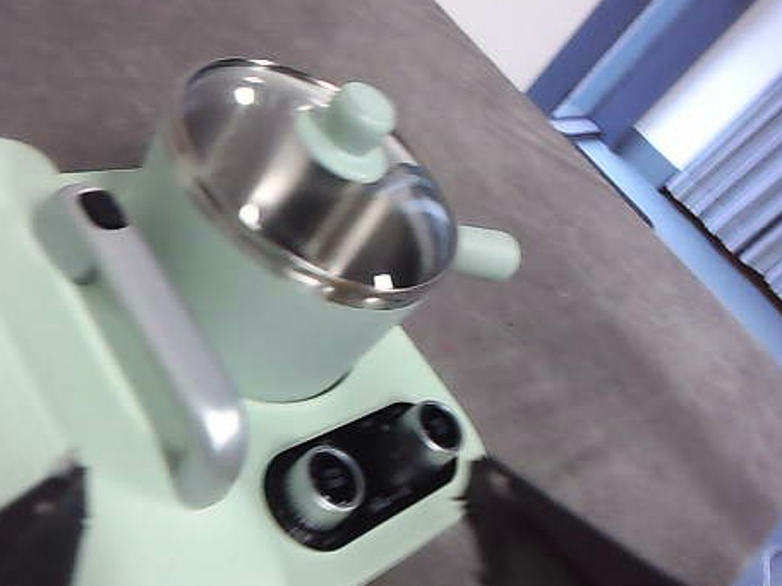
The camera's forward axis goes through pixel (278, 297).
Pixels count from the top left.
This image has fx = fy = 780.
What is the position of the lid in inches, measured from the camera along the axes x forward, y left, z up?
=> (14.1, -0.3, 2.5)
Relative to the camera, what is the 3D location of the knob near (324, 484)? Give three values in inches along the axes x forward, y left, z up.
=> (13.6, -0.8, -3.3)
